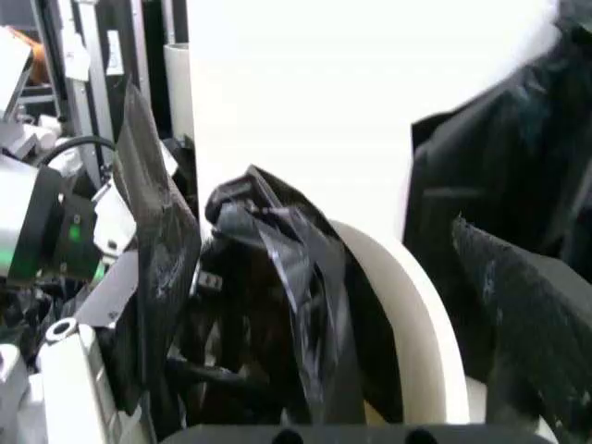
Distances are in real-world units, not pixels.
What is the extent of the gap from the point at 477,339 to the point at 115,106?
1120mm

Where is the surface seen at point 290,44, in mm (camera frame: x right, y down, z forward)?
(-2, -250, 553)

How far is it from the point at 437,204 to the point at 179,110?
1.006 metres

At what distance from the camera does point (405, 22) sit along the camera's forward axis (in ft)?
1.364

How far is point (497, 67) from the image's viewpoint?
14.13 inches

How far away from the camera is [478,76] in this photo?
1.224 ft

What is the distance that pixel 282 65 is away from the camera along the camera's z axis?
577 mm

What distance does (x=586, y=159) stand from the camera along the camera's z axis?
28.1cm

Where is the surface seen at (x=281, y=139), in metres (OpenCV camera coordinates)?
(-0.021, -0.133, 0.620)

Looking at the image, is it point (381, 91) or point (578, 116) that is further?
point (381, 91)

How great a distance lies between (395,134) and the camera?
0.462m

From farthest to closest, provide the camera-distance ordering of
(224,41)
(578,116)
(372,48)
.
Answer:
(224,41)
(372,48)
(578,116)

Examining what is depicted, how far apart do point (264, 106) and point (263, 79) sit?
0.136 feet

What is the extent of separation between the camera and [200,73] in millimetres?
758

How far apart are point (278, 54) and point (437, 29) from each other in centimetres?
29.1

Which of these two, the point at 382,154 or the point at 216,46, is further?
the point at 216,46

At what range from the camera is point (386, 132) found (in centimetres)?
47.0

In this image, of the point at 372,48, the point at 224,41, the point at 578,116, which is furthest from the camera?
the point at 224,41

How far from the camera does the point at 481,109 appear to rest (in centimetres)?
34.2

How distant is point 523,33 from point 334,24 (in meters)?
0.261

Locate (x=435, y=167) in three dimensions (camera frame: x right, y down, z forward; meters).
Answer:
(0.176, -0.052, 0.366)

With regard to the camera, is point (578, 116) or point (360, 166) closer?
point (578, 116)

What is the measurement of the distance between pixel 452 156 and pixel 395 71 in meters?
0.143
